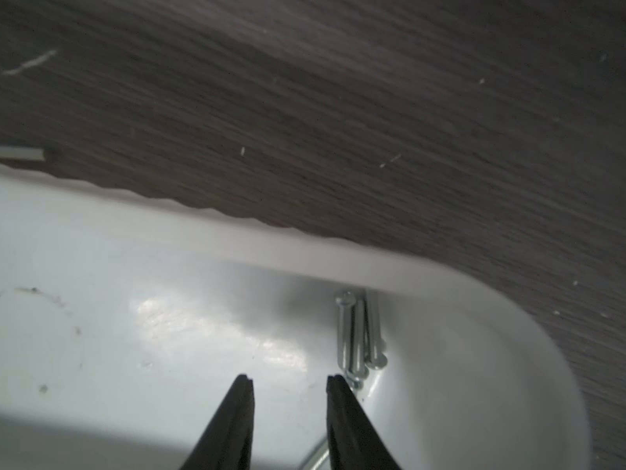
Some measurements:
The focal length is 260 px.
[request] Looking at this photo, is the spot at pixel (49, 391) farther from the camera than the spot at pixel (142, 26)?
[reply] yes
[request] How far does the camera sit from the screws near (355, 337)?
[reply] 11.0 centimeters
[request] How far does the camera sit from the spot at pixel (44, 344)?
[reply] 10.9 centimeters
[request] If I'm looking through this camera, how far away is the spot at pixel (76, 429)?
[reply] 11.8 centimeters
